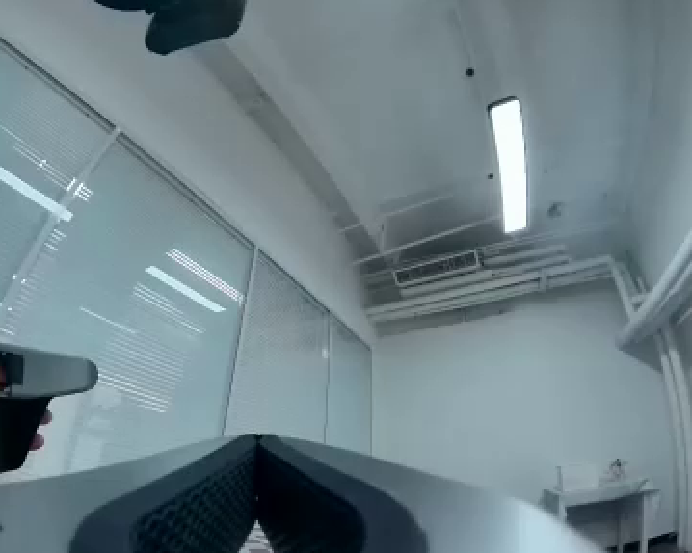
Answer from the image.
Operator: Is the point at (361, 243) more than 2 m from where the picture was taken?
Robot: yep
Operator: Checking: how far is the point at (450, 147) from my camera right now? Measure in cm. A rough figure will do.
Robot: 255 cm
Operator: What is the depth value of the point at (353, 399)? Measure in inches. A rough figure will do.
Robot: 110 in
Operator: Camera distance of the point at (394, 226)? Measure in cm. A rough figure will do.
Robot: 339 cm
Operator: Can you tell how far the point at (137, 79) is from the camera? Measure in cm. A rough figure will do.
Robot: 125 cm
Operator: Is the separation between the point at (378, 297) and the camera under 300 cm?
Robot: nope
